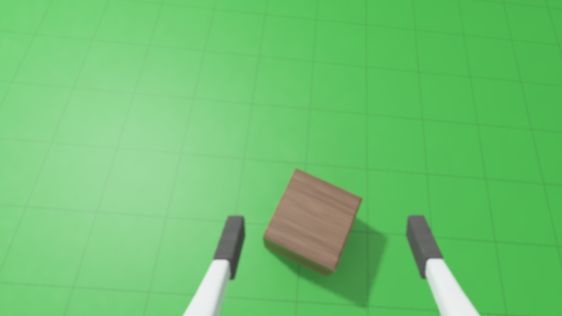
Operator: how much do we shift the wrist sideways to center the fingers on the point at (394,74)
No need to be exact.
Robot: Right 6 cm.
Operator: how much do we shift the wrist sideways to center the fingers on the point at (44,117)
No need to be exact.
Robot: Left 18 cm.
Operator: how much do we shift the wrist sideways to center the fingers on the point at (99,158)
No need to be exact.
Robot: Left 14 cm.
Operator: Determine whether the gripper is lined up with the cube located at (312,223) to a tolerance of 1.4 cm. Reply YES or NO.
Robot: NO.
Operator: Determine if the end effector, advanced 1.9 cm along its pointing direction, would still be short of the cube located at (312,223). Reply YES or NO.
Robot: YES.
